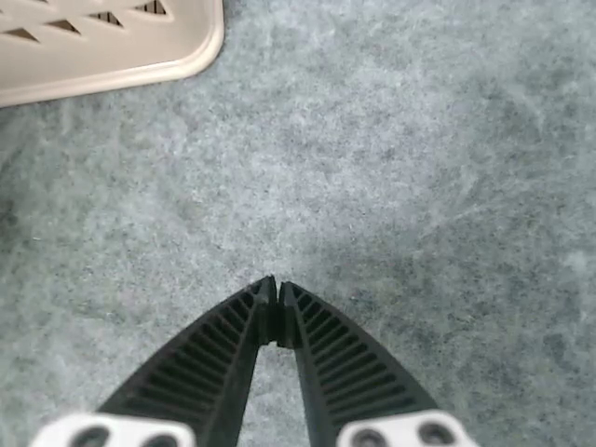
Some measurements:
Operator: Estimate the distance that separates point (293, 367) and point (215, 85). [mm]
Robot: Around 112 millimeters.
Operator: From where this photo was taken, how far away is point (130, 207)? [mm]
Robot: Around 163 millimeters.
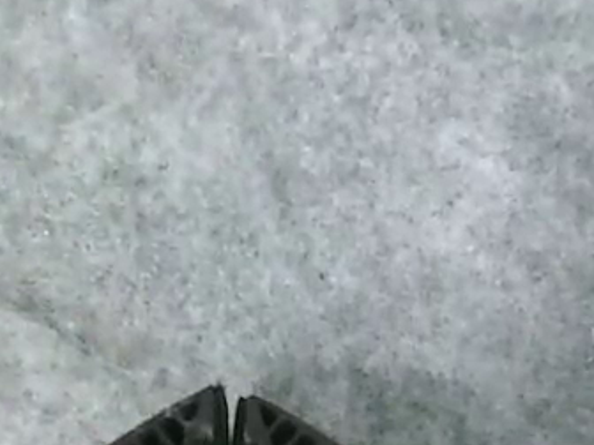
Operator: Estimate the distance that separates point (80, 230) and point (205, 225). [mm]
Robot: Around 23 millimeters.
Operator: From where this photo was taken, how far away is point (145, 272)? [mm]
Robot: Around 145 millimeters.
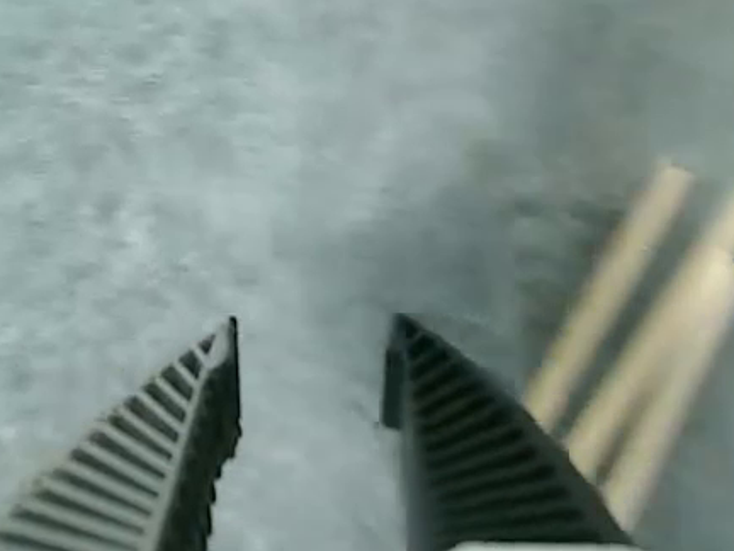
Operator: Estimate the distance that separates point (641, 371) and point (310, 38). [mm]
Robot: Around 110 millimeters.
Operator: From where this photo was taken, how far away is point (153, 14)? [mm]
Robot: Around 193 millimeters.
